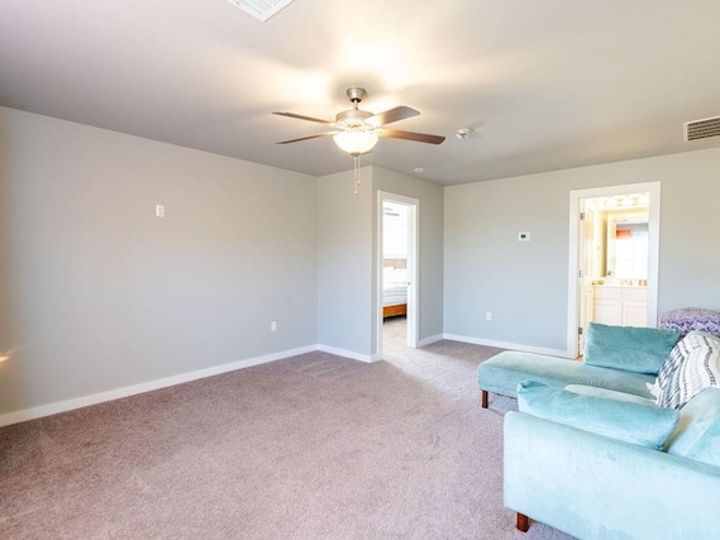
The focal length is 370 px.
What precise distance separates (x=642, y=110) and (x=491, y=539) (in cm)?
315

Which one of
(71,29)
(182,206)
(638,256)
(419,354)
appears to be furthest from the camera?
(638,256)

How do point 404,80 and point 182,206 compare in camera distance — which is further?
point 182,206

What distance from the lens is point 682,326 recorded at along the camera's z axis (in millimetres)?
3708

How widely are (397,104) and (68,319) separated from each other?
3267 millimetres

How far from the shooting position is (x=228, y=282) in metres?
4.28

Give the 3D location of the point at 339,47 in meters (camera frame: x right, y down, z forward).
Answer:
(-0.11, -1.23, 2.04)

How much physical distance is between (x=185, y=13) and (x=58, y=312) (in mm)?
2716

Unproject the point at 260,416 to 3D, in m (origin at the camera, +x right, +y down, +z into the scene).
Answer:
(-0.83, 1.21, 3.07)

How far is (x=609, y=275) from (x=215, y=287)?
20.7 feet

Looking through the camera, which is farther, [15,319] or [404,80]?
[15,319]

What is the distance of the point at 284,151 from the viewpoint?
398 centimetres

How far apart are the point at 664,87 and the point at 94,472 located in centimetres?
442

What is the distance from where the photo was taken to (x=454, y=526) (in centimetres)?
181

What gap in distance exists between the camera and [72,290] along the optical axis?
3223 mm

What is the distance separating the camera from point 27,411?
3.00 meters

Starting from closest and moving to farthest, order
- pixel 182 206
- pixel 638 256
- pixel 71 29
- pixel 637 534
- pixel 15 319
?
pixel 637 534, pixel 71 29, pixel 15 319, pixel 182 206, pixel 638 256

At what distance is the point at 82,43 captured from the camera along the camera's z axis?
2.02m

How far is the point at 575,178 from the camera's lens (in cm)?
470

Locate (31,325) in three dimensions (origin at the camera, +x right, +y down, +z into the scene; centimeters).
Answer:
(-267, 45, 303)

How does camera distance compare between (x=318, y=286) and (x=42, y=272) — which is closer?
(x=42, y=272)

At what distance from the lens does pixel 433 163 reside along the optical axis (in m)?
4.47

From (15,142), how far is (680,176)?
629 centimetres
